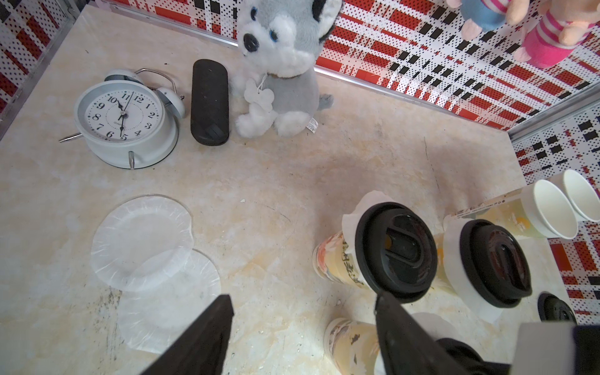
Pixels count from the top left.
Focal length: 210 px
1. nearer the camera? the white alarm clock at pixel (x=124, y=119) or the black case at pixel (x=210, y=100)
the white alarm clock
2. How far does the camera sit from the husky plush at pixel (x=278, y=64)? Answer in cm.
27.6 centimeters
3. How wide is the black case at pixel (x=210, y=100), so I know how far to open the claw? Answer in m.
0.059 meters
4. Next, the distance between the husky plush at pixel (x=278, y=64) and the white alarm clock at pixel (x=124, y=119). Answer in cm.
23.0 centimeters
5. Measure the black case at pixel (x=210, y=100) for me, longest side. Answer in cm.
15.8 centimeters
